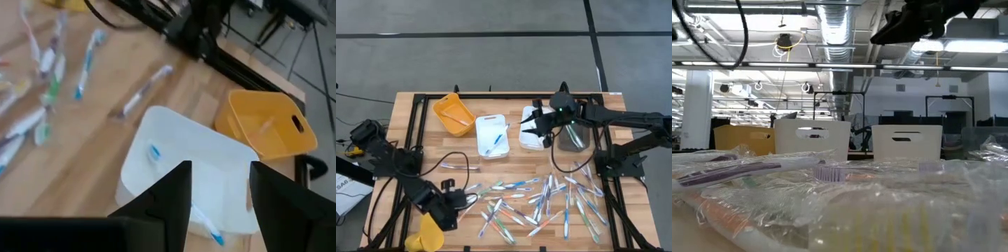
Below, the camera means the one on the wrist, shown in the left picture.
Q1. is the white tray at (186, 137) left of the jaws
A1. Yes.

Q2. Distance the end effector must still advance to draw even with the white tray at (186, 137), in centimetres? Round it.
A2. 26 centimetres.

